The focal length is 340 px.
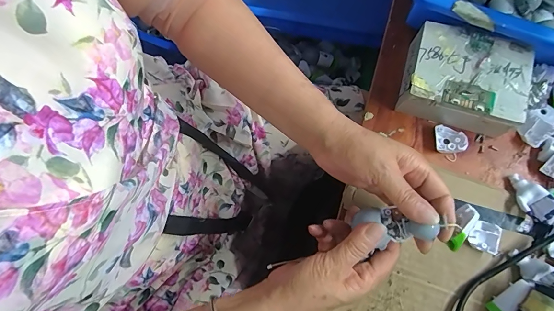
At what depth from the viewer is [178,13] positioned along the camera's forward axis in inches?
12.51

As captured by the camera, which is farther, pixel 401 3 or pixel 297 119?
pixel 401 3

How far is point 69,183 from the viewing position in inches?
6.95

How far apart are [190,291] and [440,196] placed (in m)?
0.308

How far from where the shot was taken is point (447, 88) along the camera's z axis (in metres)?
0.357

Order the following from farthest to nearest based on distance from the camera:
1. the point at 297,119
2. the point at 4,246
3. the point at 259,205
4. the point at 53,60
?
the point at 259,205 → the point at 297,119 → the point at 53,60 → the point at 4,246

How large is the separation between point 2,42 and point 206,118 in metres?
0.275

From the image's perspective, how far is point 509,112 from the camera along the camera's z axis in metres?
0.352

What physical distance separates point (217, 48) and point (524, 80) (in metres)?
0.325

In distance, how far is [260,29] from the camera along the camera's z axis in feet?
1.061

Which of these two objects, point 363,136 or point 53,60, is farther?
point 363,136

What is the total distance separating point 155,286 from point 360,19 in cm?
56.0

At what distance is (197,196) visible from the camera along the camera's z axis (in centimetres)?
42.7

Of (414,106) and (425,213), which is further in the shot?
(414,106)

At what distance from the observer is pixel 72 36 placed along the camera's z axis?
0.595 ft

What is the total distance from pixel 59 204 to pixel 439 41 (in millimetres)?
382

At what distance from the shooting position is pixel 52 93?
0.179m

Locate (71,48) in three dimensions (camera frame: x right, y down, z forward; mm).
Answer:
(-111, -58, 182)

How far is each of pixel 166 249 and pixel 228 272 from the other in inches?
4.56

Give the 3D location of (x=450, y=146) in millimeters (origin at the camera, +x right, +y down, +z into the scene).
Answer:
(198, -11, 385)

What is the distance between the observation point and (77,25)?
18.4cm

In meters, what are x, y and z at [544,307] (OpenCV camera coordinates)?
(0.244, 0.139, 0.308)

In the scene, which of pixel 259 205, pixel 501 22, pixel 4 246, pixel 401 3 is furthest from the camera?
pixel 259 205
